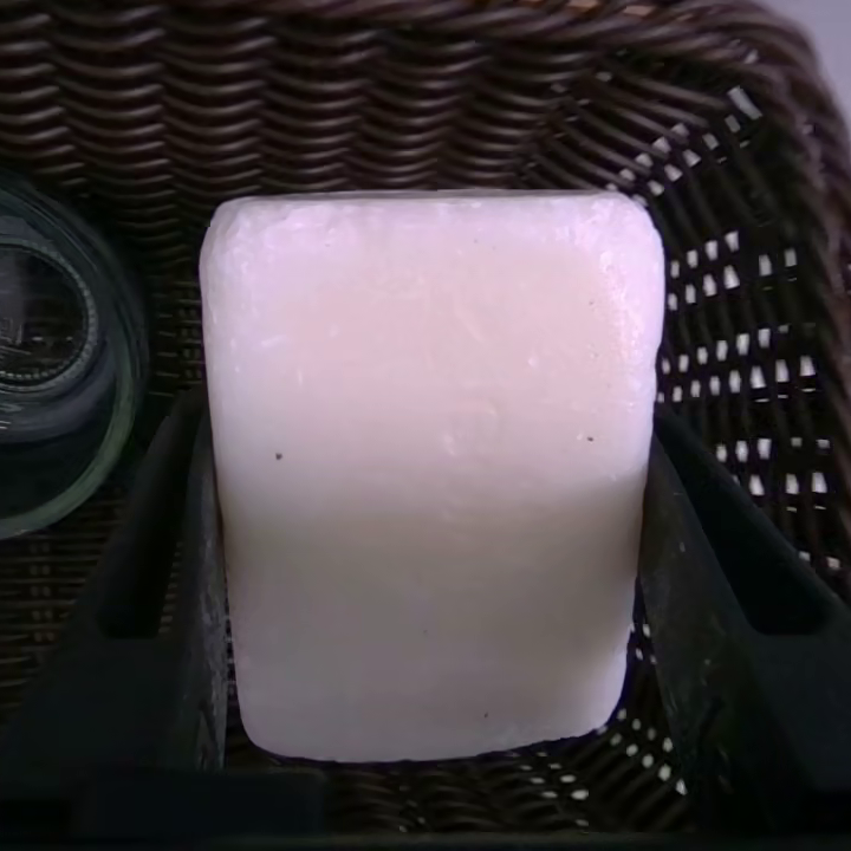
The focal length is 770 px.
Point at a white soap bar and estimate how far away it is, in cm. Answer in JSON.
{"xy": [433, 323], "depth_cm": 10.3}
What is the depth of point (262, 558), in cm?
11.3
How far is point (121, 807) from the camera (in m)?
0.063
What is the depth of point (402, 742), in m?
0.122
